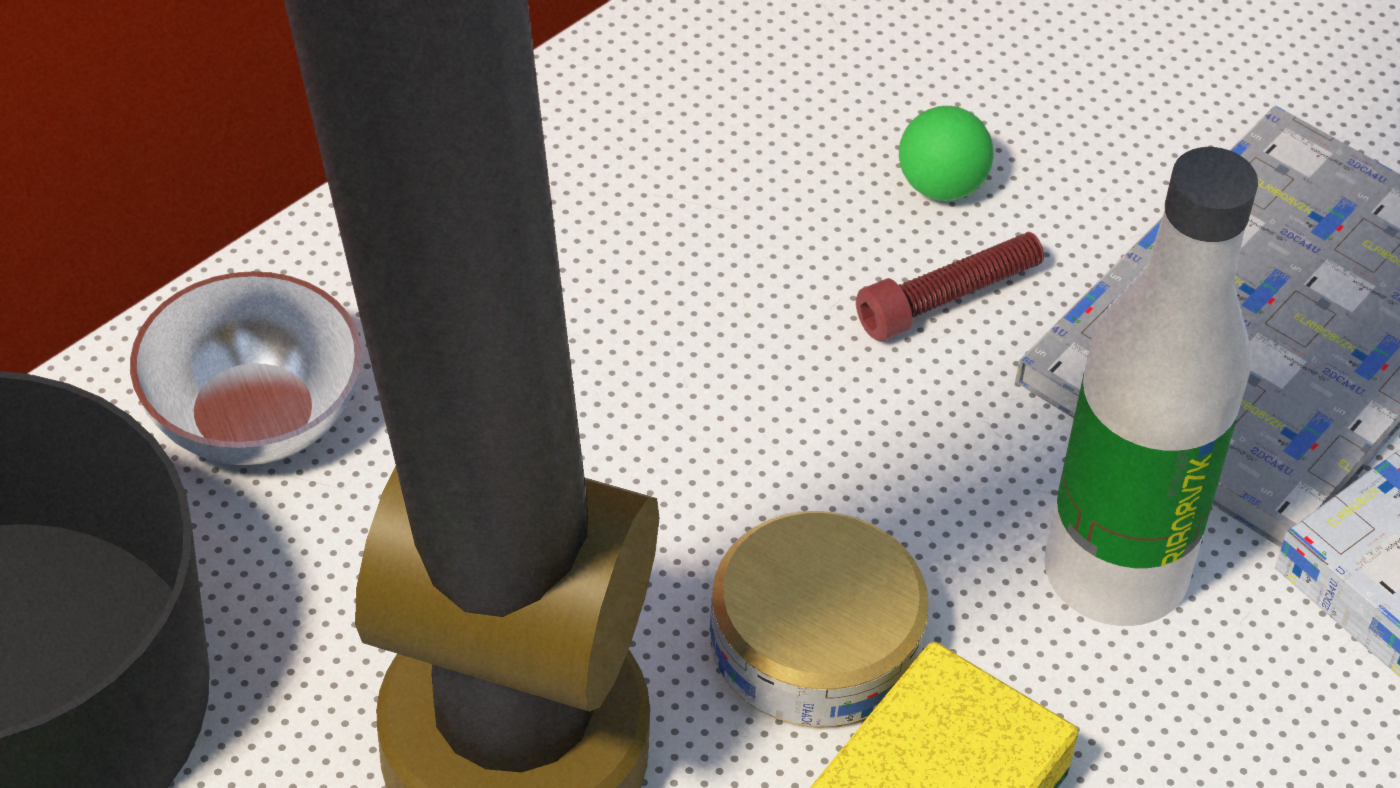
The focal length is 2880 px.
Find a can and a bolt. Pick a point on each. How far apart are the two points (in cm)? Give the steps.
Can: at (817, 617), depth ≈ 111.7 cm
Bolt: at (942, 285), depth ≈ 125.2 cm
Gap across the image ≈ 14.7 cm
Depth gap = 125.2 - 111.7 = 13.5 cm
Straight-line distance = √(gap across the image² + depth gap²) = √(14.7² + 13.5²) = 20.0 cm
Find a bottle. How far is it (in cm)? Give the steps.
Position in the image: (1157, 406)
Edge pixels: (1086, 364), (1239, 407)
Span in pixels = √((1239 - 1086)² + (407 - 364)²) = 159 px
Real span ≈ 5.9 cm
Depth = focal length × real span / span in pixels = 2880 × 5.9 / 159 = 106.9 cm
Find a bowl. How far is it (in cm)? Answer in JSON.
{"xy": [246, 366], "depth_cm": 122.7}
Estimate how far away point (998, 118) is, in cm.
134.3
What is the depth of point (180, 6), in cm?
153.0
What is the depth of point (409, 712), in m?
1.083
